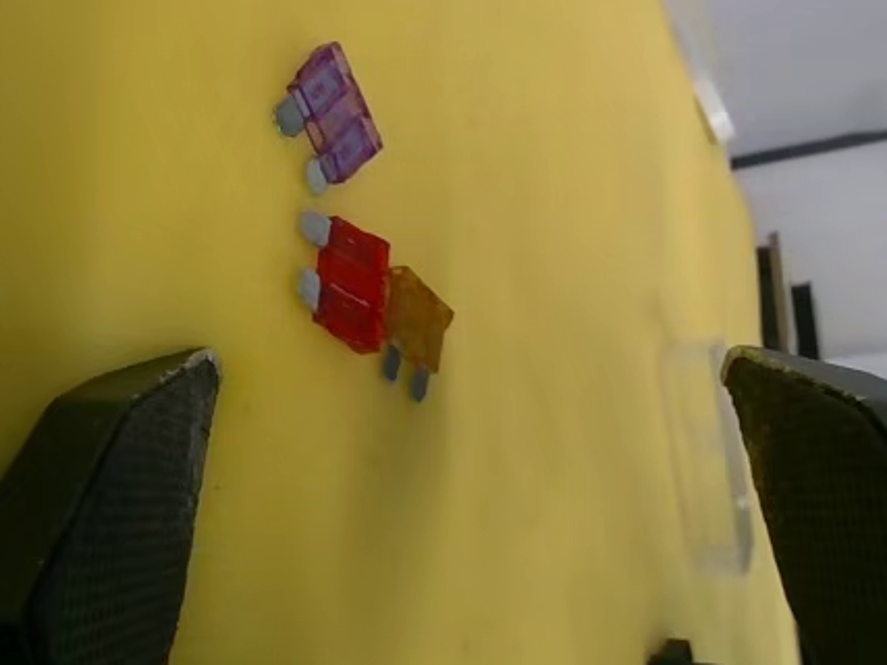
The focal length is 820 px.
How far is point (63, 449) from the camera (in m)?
0.067
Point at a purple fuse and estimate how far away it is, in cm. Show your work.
Location: (320, 104)
Opposite edges: (301, 70), (353, 174)
Apparent size = sqrt((353 - 301)^2 + (174 - 70)^2) = 116 px
True size ≈ 1.8 cm
Distance = focal length * true size / apparent size = 820 * 1.8 / 116 = 12.7 cm
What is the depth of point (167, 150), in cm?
9.9
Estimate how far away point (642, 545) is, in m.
0.264
